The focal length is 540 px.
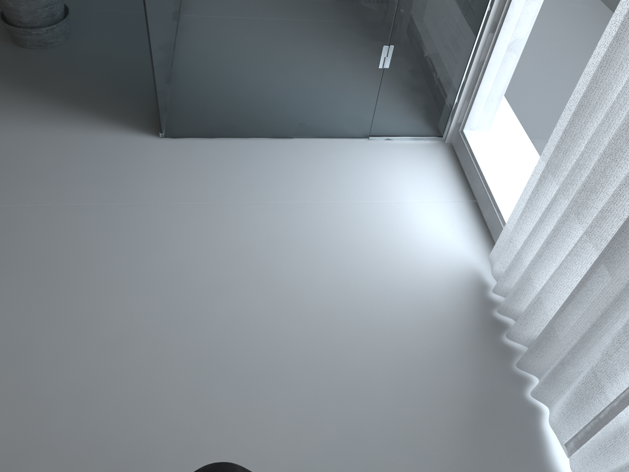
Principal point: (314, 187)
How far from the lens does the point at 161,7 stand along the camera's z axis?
1.77 meters

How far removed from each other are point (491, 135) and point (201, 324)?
1.26 metres

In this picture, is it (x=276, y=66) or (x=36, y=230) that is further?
(x=276, y=66)

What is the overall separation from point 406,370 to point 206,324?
0.60 m

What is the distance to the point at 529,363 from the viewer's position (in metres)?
1.54

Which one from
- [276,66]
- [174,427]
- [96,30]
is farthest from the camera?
[96,30]

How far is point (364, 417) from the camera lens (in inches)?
57.0

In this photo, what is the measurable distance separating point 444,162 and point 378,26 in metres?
0.64

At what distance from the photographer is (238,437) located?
4.53ft

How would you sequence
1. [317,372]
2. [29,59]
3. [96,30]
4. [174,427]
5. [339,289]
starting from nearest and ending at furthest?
[174,427] → [317,372] → [339,289] → [29,59] → [96,30]

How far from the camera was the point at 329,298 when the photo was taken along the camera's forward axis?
5.58 feet

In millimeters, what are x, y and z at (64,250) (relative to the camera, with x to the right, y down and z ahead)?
(-797, 201, 1732)

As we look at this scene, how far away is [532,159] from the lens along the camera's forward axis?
1.78m

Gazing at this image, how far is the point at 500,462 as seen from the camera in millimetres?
1402

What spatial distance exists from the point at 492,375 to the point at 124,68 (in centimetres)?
197

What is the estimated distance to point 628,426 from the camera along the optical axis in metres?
1.13

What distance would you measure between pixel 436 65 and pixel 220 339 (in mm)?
1255

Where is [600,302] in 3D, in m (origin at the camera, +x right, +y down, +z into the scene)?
(0.68, 0.27, 1.29)

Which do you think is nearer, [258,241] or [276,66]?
[258,241]

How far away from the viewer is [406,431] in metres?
1.43

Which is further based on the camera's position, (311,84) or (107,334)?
(311,84)

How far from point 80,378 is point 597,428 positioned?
4.27 feet

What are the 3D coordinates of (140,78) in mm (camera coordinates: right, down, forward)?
(-775, -487, 2423)
